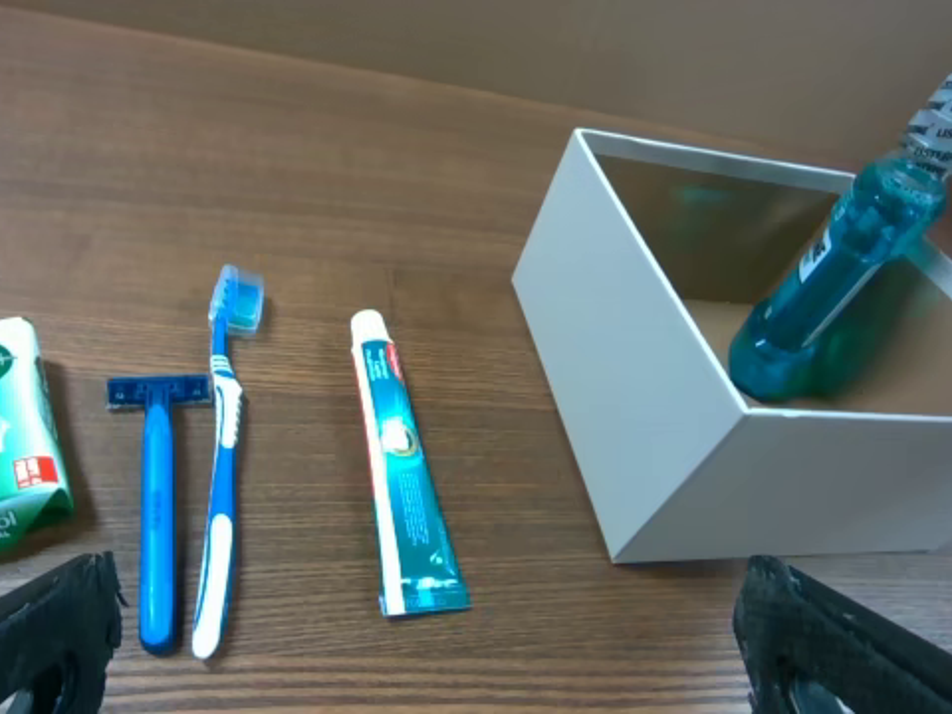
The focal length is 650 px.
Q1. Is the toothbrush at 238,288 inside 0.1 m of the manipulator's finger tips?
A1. no

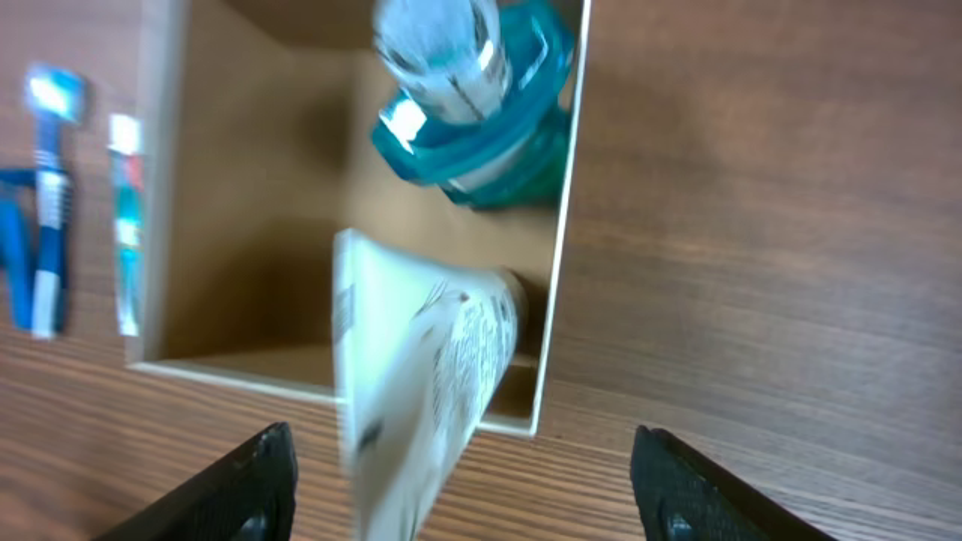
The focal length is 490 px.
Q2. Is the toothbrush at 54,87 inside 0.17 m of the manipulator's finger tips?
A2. no

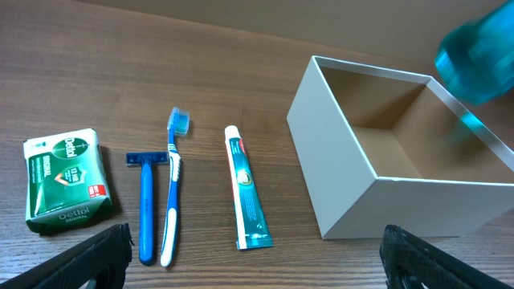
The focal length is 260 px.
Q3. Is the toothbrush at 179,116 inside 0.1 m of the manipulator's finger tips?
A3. no

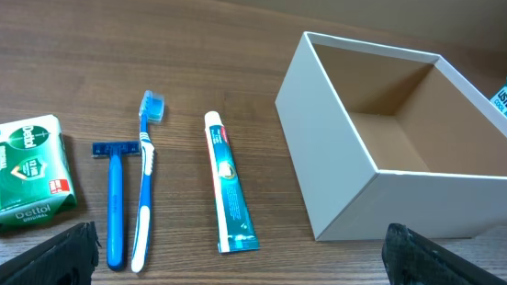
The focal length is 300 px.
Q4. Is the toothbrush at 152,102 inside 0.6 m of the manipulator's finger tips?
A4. yes

